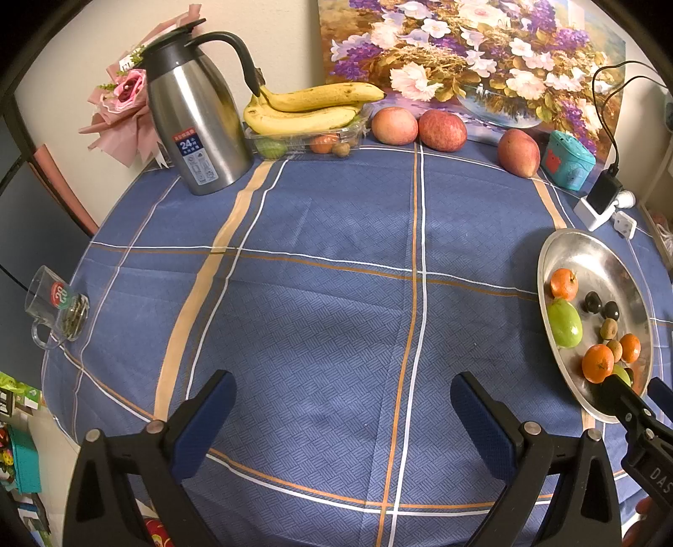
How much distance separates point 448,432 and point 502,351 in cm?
8.8

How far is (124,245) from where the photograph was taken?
32.0 cm

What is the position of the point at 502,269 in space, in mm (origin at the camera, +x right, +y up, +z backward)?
(173, 28, -235)

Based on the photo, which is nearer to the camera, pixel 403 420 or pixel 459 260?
pixel 403 420

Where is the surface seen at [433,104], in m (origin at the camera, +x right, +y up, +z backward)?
(0.158, 0.326, -0.331)

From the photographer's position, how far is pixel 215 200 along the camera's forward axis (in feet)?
1.093

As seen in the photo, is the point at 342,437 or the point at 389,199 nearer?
the point at 342,437

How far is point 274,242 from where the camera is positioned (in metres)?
0.277

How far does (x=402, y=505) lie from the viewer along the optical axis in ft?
0.486

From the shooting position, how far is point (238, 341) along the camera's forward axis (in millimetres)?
227

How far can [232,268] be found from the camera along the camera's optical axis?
267 millimetres

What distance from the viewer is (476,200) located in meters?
0.283

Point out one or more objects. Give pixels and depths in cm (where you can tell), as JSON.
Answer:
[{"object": "steel thermos jug", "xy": [194, 122], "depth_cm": 24.3}, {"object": "clear plastic tray", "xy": [303, 137]}, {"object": "bare blue checked tablecloth", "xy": [319, 294], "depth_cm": 24.2}]

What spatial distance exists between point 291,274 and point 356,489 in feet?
0.676

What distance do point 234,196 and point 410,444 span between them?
1.203 feet

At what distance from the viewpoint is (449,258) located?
0.247 meters

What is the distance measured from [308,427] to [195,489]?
13.2 cm

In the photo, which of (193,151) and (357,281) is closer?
(357,281)
